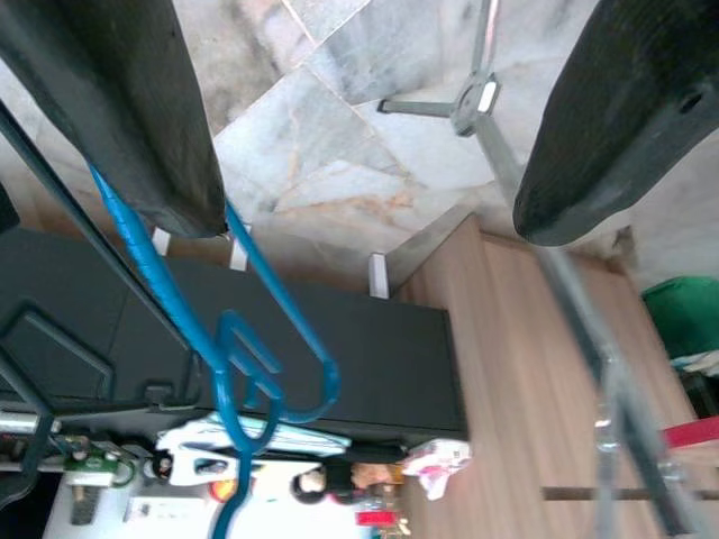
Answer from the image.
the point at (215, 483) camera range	106.9 cm.
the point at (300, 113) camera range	95.8 cm.
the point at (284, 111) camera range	95.4 cm.
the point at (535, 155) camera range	9.0 cm.
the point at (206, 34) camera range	81.3 cm.
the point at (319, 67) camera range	87.2 cm.
